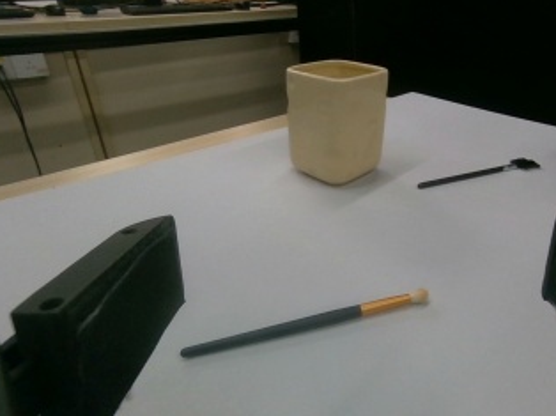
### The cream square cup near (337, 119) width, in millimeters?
About 98 mm.

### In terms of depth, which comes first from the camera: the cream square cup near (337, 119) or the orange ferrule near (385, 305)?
Going with the orange ferrule.

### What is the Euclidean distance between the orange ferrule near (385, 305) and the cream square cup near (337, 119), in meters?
Estimated: 0.184 m.

